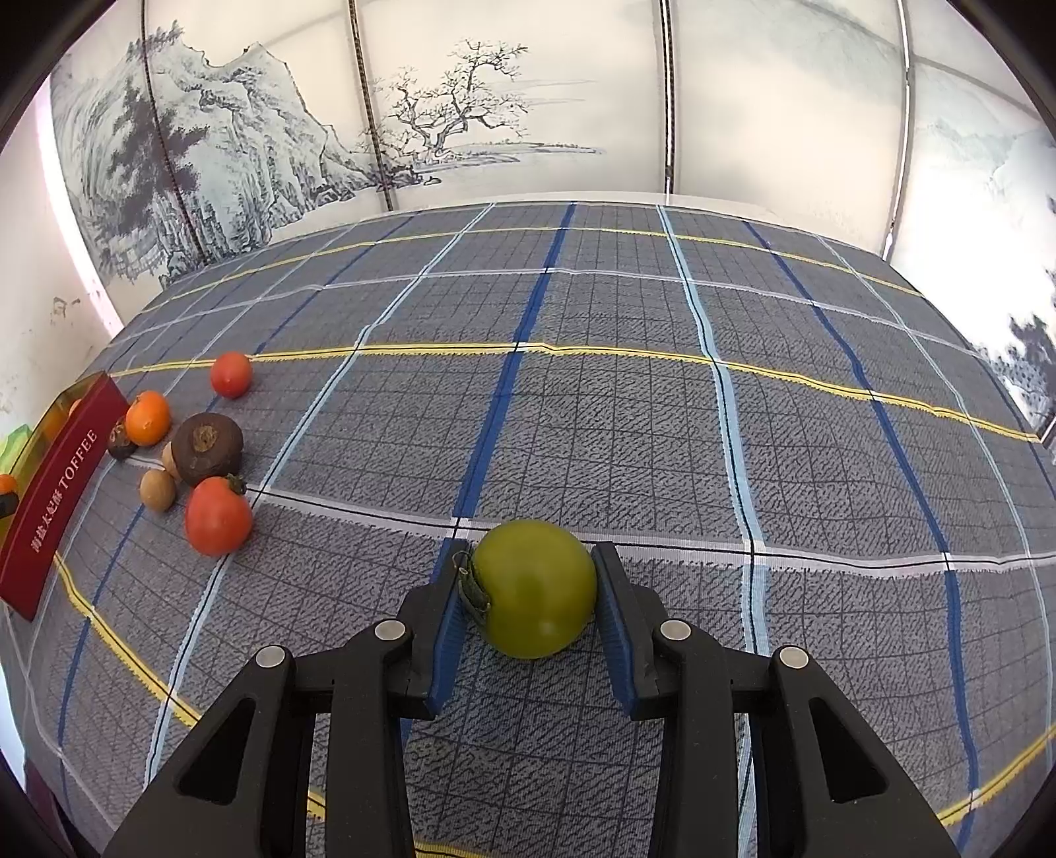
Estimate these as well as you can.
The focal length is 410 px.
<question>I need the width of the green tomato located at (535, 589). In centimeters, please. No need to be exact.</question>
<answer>3</answer>
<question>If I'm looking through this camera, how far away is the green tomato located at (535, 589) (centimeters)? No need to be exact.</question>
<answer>9</answer>
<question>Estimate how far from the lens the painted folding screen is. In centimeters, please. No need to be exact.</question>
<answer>50</answer>
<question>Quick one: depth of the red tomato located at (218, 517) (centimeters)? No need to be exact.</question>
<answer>13</answer>
